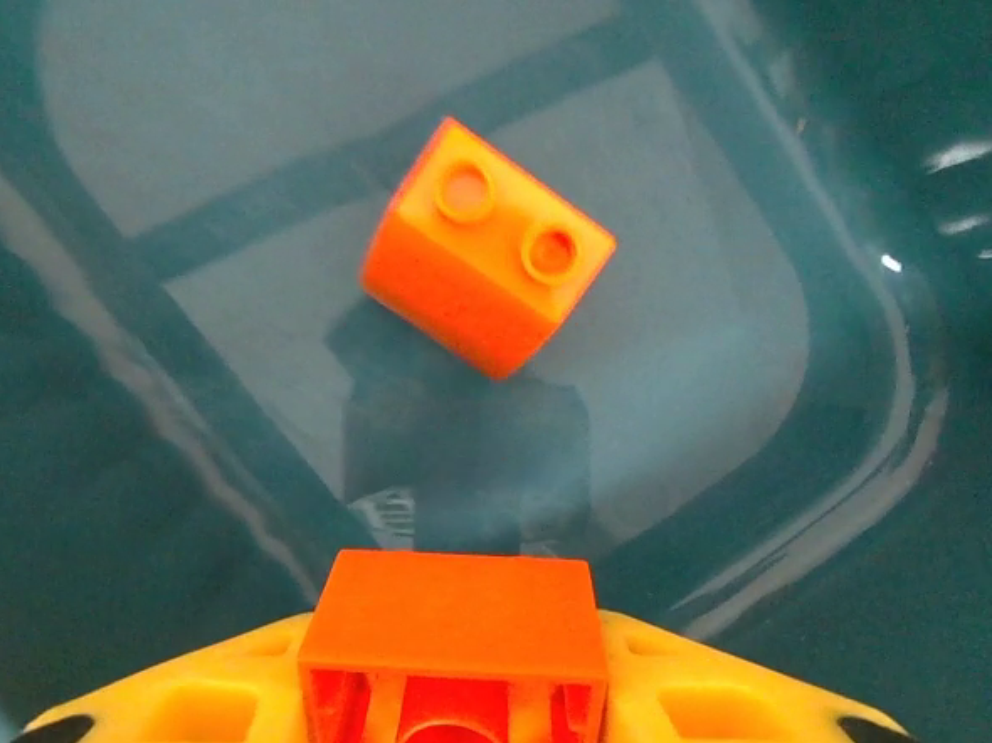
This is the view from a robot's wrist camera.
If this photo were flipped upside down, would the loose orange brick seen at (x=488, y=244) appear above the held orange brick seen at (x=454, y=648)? no
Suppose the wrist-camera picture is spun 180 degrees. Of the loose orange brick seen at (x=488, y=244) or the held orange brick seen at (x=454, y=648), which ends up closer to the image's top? the held orange brick
